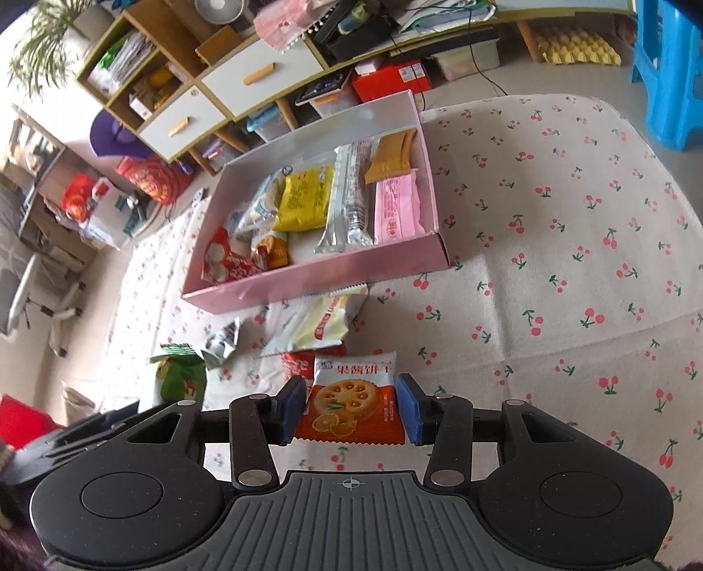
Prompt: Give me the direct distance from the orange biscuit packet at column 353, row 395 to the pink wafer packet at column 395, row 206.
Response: 164 mm.

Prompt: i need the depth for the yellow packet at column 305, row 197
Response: 298 mm.

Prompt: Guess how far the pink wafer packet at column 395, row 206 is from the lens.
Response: 243 mm.

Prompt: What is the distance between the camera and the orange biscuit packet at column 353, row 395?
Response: 127 mm.

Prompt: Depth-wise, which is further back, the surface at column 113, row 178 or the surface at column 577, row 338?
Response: The surface at column 113, row 178.

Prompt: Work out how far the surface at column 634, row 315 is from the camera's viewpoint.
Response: 155 mm.

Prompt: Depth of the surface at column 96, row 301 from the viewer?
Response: 1505 mm.

